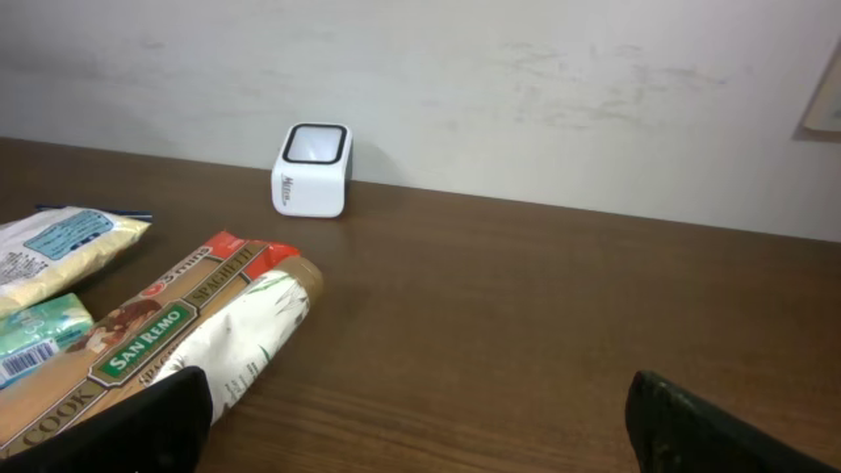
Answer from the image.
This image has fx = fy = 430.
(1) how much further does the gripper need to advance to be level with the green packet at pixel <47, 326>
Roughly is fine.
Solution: 6 inches
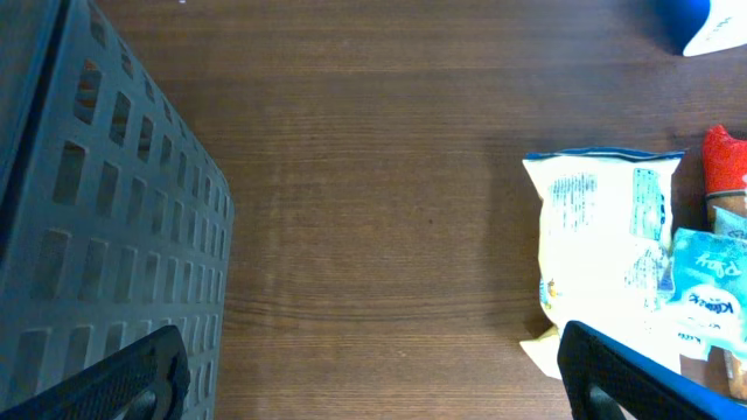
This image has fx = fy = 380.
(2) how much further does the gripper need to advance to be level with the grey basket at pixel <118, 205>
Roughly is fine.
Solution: 3 inches
